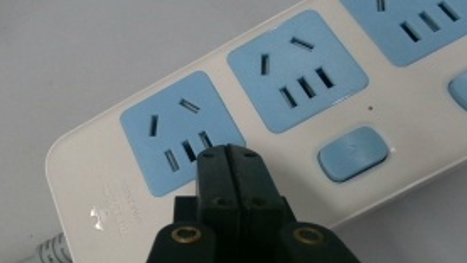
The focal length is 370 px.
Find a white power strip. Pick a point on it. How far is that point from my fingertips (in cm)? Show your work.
Where the fingertips would meet: pixel (217, 169), depth ≈ 11.2 cm
White power strip: pixel (302, 105), depth ≈ 11.4 cm
Ahead = object depth − fingertip depth = 11.4 − 11.2 = 0.2 cm
Right of the fingertips ≈ 2.7 cm
Down from the fingertips ≈ -2.0 cm
Total distance = √(ahead² + right² + down²) = √(0.2² + 2.7² + (-2.0)²) = 3.4 cm
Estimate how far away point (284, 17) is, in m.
0.125
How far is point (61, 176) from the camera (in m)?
0.128
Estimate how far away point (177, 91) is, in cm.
12.6
